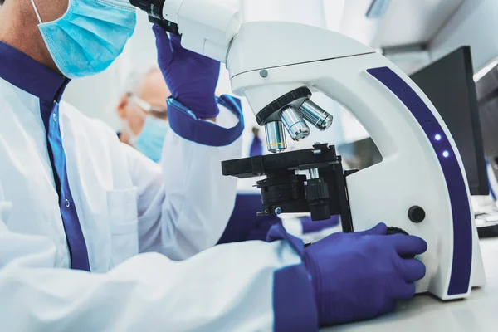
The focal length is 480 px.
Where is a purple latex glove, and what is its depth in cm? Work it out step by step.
Pixel: (363, 273)
Opposite edges: (314, 289), (426, 249)
Apparent size = √((426 - 314)² + (289 - 249)²) = 119 px
Physical size ≈ 13.0 cm
Distance from the camera = focal length × physical size / apparent size = 480 × 13.0 / 119 = 52.4 cm
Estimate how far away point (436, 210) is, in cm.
57.7
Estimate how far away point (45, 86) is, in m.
0.754
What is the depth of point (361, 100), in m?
0.594
